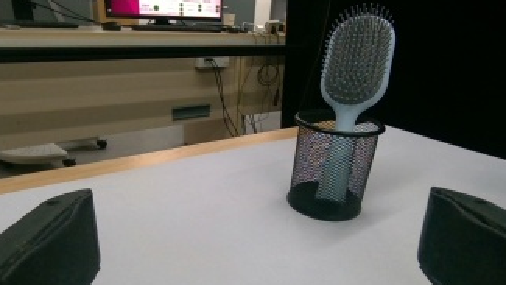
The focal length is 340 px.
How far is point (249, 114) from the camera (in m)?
1.825
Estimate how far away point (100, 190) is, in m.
0.396
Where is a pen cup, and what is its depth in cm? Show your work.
Position in the image: (333, 153)
Endpoints: (294, 158), (368, 172)
Span in pixels = sqrt((368 - 294)^2 + (172 - 158)^2) = 75 px
True span: about 7.4 cm
Depth = focal length * true span / span in pixels = 340 * 7.4 / 75 = 33.5 cm
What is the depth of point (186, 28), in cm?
165.2
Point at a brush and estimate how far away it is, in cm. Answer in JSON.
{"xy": [361, 35], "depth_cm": 36.1}
